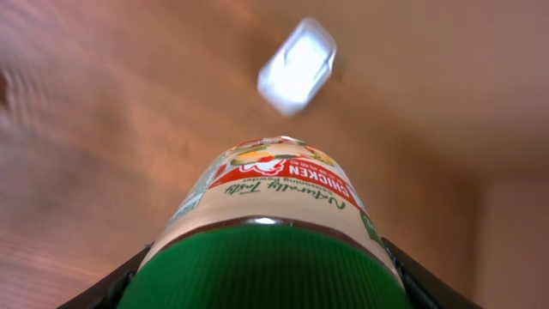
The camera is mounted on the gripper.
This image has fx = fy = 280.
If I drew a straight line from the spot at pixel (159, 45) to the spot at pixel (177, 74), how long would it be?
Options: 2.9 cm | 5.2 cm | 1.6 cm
5.2 cm
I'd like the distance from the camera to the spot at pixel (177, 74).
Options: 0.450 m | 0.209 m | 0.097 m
0.450 m
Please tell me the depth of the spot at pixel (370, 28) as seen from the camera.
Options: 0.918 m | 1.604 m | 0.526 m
0.526 m
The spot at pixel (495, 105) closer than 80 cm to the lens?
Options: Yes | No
Yes
